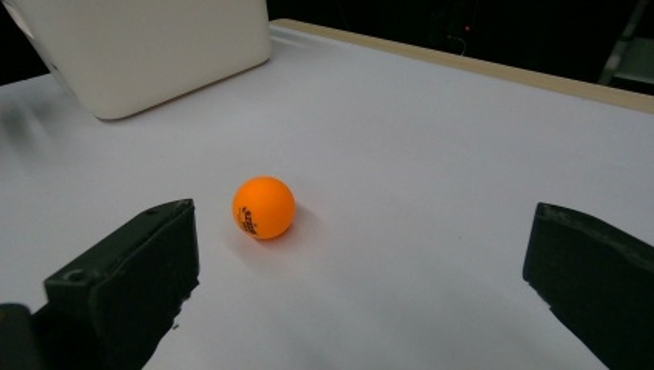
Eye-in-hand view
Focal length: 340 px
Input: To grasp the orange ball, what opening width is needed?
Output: 3.9cm
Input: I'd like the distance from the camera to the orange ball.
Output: 20.2cm
